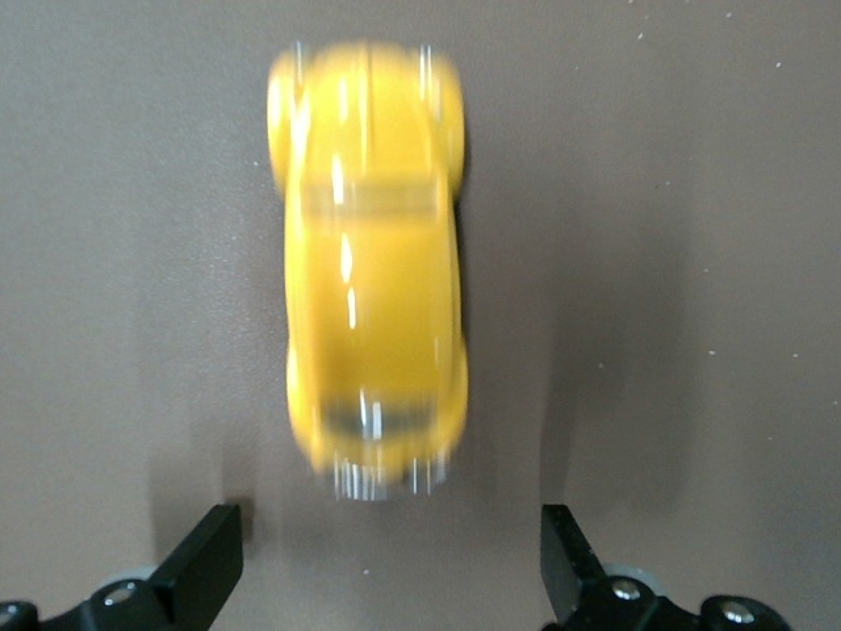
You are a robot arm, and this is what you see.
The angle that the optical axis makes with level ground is 83°.
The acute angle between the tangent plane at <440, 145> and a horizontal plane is 57°.
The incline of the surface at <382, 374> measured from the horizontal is 6°.
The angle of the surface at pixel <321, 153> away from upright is 69°.
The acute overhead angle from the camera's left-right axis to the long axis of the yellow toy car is 89°.
